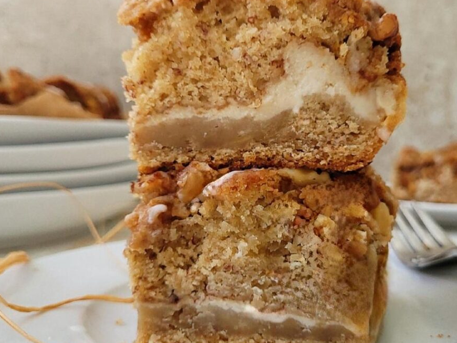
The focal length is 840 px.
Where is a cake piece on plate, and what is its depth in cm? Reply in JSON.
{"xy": [258, 68], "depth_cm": 20.2}
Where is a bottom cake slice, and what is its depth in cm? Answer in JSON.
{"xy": [261, 261], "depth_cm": 20.2}
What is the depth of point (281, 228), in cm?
20.0
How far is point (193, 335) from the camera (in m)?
0.204
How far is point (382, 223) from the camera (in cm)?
20.6
